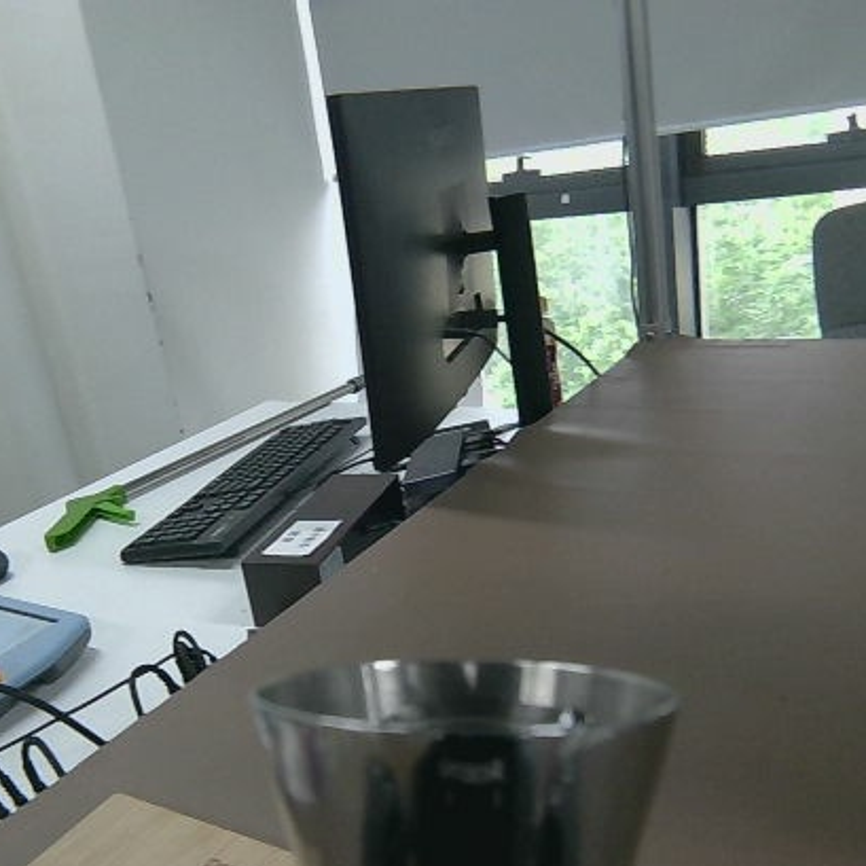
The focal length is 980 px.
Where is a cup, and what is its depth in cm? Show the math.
Pixel: (462, 803)
Edges: (293, 838), (636, 838)
Apparent span = 636 − 293 = 343 px
Actual span ≈ 4.5 cm
Distance = focal length × actual span ÷ apparent span = 980 × 4.5 ÷ 343 = 12.9 cm
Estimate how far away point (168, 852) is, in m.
0.463
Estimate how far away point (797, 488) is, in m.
0.788
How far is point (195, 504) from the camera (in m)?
1.203
